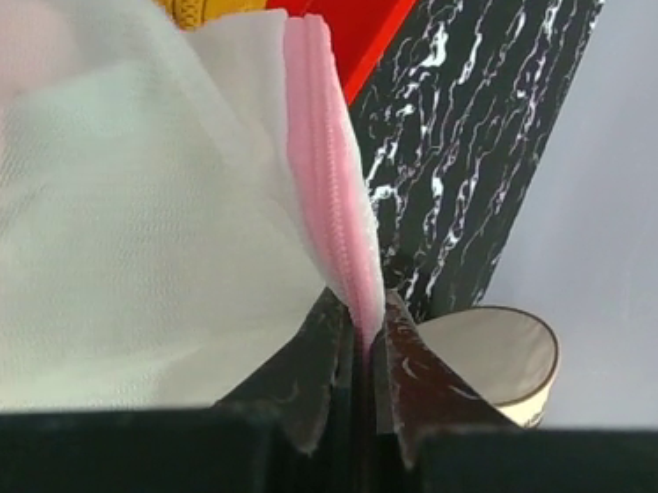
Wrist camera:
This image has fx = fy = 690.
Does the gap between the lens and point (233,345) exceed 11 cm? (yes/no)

Yes

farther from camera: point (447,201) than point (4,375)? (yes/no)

Yes

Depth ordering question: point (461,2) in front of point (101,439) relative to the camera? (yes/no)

No

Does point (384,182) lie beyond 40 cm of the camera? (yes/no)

Yes

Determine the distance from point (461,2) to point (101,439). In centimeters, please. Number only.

63.5

